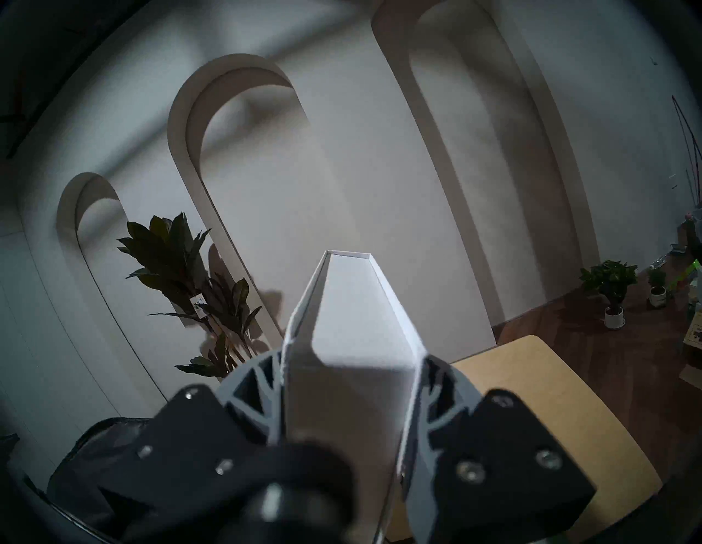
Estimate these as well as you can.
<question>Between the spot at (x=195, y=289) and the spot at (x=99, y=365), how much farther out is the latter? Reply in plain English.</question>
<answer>The offset in depth of the spot at (x=99, y=365) relative to the spot at (x=195, y=289) is 1.2 ft.</answer>
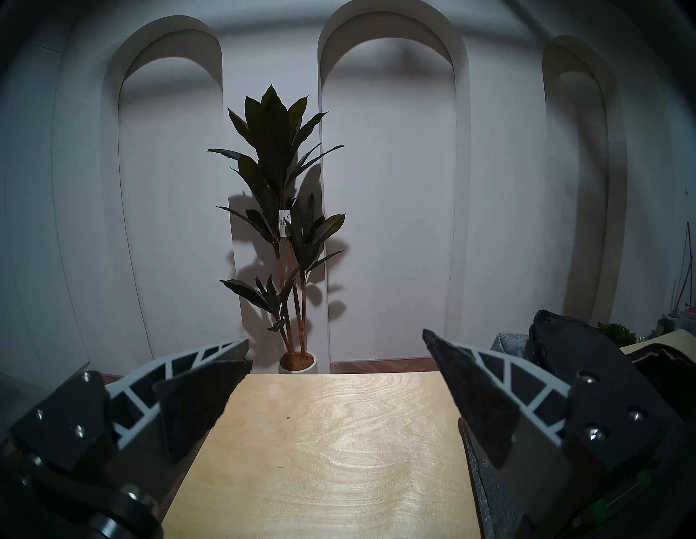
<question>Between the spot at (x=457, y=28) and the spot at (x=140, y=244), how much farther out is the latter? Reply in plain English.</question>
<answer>The offset in depth of the spot at (x=140, y=244) relative to the spot at (x=457, y=28) is 1.3 ft.</answer>
